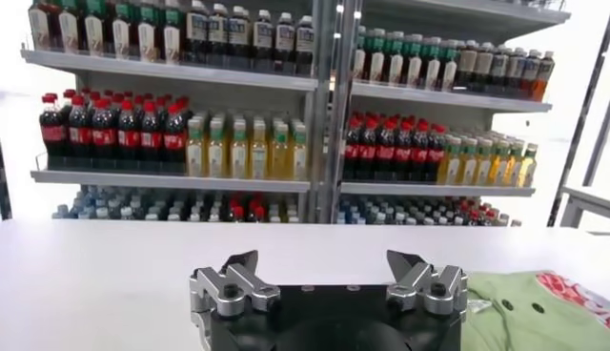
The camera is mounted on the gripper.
the green cloth at (x=534, y=310) z-depth:
38.2cm.
the green cloth at (x=534, y=310) ↔ the point at (x=447, y=223) distance:
97.9cm.
estimated 3D distance, the point at (x=544, y=44) to the point at (x=170, y=108):
198.7cm.
the point at (x=296, y=128) to the point at (x=325, y=105) dist:
13.9cm.
the point at (x=325, y=105) camera distance:
103.6cm.
depth to the point at (x=327, y=198):
106.3cm.
